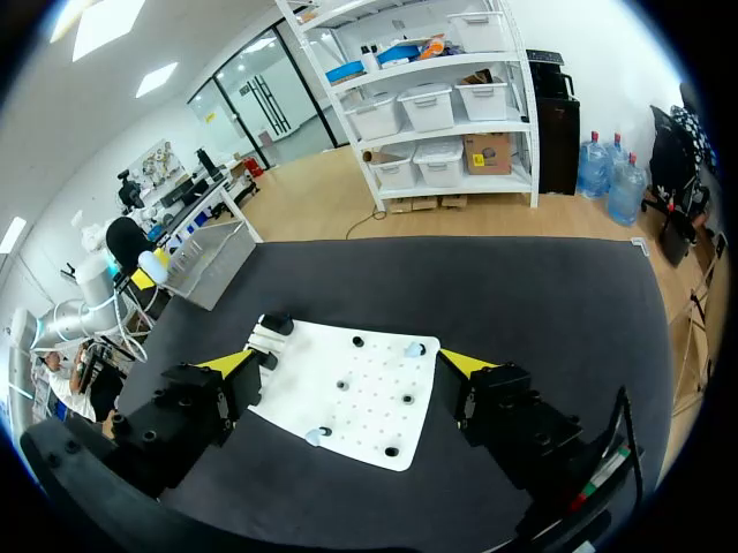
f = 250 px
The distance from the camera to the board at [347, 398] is 26 cm.
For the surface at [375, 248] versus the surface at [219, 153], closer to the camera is the surface at [375, 248].
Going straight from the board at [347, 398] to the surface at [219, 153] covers 541 cm.
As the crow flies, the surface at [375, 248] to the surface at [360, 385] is 24 cm.
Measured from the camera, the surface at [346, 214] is 201 cm away.
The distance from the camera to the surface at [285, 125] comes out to 341 cm.
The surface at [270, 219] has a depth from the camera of 259 cm.
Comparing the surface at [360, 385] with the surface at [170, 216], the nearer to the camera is the surface at [360, 385].
